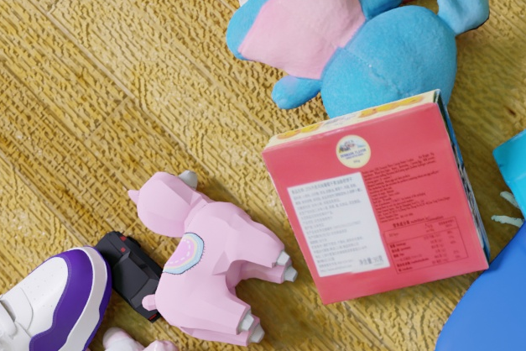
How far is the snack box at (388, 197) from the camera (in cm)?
60.8
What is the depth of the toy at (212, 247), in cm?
64.8
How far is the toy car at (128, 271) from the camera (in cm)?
67.5
